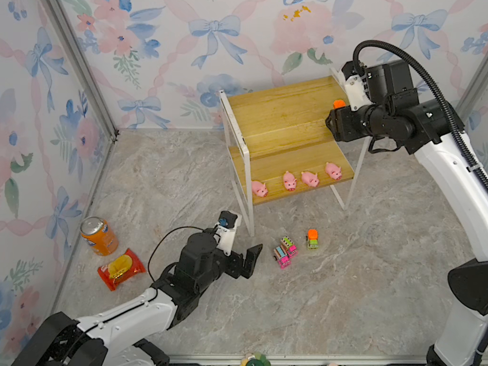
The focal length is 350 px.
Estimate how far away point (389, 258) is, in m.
0.940
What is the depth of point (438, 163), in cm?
50.7
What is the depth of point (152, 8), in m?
0.930
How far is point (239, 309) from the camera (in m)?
0.859
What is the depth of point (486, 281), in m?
0.471
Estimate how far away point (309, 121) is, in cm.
78.7
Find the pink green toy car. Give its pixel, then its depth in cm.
(287, 244), 92.7 cm
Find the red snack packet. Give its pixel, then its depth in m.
(126, 265), 0.902 m
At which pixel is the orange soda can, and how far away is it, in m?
(96, 231), 0.862 m
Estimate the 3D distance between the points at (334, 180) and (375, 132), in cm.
28.7
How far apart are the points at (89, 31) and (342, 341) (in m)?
1.028
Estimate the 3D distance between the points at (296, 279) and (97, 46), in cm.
84.9
